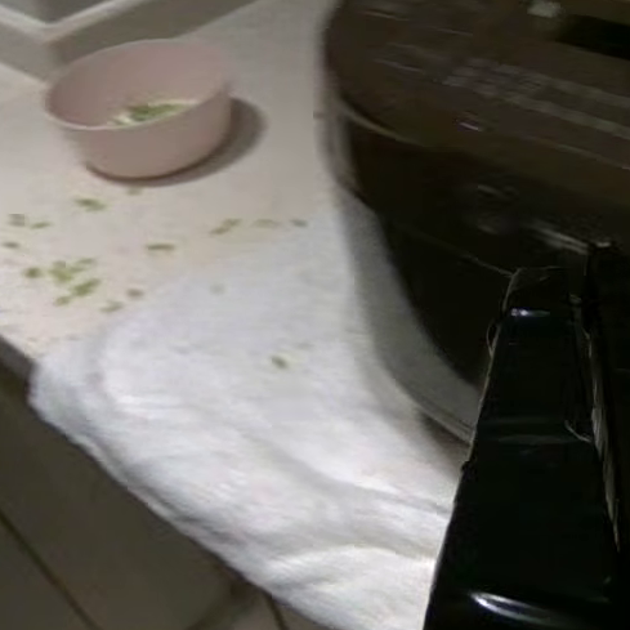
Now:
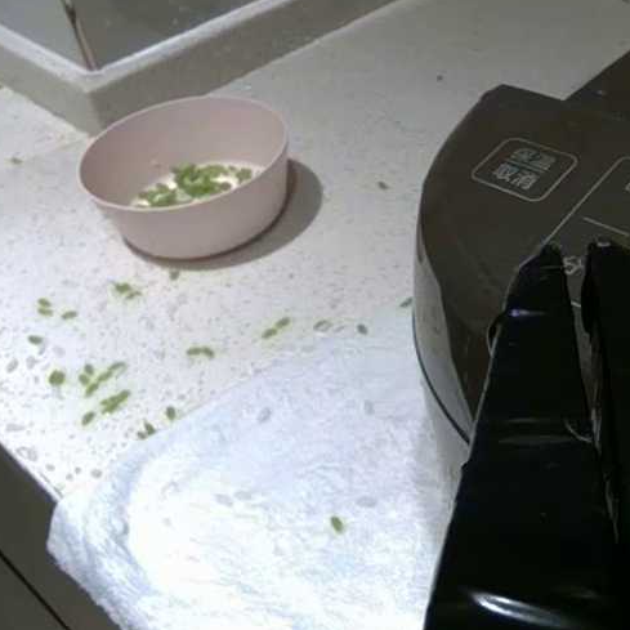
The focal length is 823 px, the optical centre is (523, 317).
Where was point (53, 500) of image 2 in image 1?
[33, 362]
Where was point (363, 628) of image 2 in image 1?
[305, 434]
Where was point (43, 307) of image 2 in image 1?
[16, 220]
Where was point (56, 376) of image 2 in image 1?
[32, 272]
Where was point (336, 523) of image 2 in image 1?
[278, 362]
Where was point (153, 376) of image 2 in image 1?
[119, 268]
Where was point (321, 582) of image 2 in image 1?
[266, 403]
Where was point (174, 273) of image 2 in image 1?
[133, 190]
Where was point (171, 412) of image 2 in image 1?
[135, 292]
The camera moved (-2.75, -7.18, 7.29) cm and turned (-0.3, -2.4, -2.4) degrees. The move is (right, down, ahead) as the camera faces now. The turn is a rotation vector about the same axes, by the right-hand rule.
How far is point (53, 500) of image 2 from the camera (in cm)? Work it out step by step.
Same point in image 1: (33, 362)
Lens distortion: small
With the camera's turn undone = (33, 362) rotated by (0.3, 2.4, 2.4) degrees = (77, 337)
Parallax in y = 337 - 500 = -163 px
Pixels from centre = 337 - 317 = 20 px
Depth = (focal length * move down - pixels from centre * move ahead) / parallax = (823 * (-7.18) - 20 * 7.29) / (-163) = (-5909.14 - 145.8) / (-163) = -6054.94 / (-163) = 37.1 cm
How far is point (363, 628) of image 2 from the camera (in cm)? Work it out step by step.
Same point in image 1: (305, 434)
Lens distortion: small
With the camera's turn undone = (305, 434) rotated by (0.3, 2.4, 2.4) degrees = (337, 420)
Parallax in y = 420 - 628 = -208 px
Pixels from centre = 420 - 317 = 103 px
Depth = (focal length * move down - pixels from centre * move ahead) / parallax = (823 * (-7.18) - 103 * 7.29) / (-208) = (-5909.14 - 750.87) / (-208) = -6660.01 / (-208) = 32.0 cm
